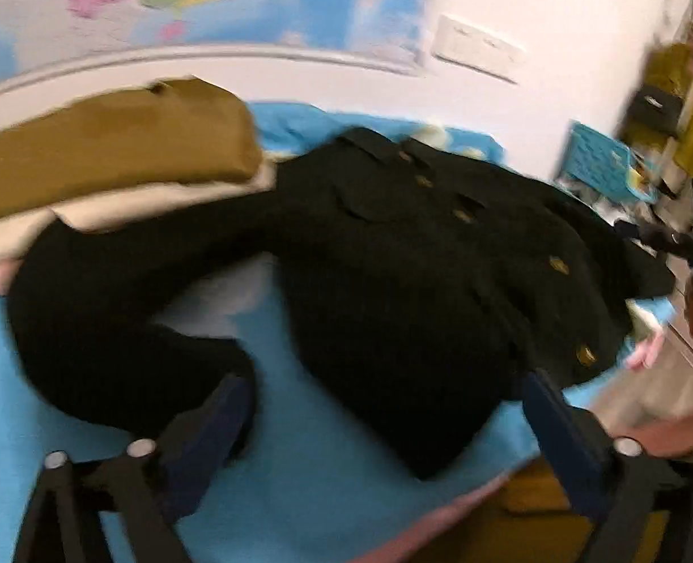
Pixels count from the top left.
Q: How far is the spot at (205, 87) located from the spot at (320, 4)?
A) 23.1 centimetres
B) 48.1 centimetres
A: A)
Q: Distance of the spot at (205, 87) from camera < 20 centimetres?
A) Yes
B) No
A: B)
Q: Does the spot at (397, 39) fall at a range of less than 20 centimetres from the camera?
A) No
B) Yes
A: A)
Q: Which lies at the greater depth: the spot at (182, 233) or the spot at (598, 84)?
A) the spot at (182, 233)
B) the spot at (598, 84)
A: B)
Q: For the spot at (389, 120) and the spot at (320, 4), whose distance to the camera is larger?
A) the spot at (320, 4)
B) the spot at (389, 120)
A: B)
